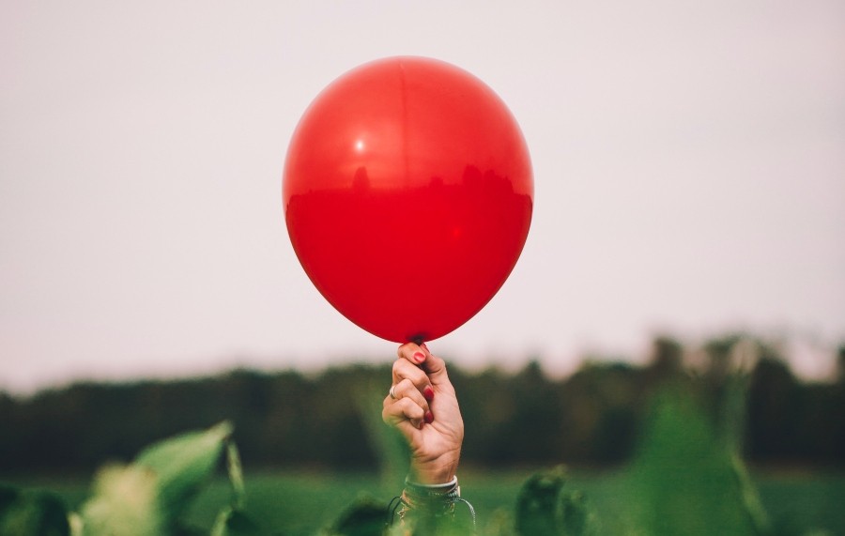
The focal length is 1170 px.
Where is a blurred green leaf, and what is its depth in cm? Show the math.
Position in the image: (183, 465)
Edge pixels: (158, 498), (222, 422)
Size in the image = sqrt((222 - 158)**2 + (498 - 422)**2) = 99 px
True size ~ 7.4 cm
Distance from the camera = focal length * true size / size in the image = 1170 * 7.4 / 99 = 87.5 cm
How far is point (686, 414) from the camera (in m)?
0.698
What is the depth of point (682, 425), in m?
0.699
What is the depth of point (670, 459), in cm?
70.5
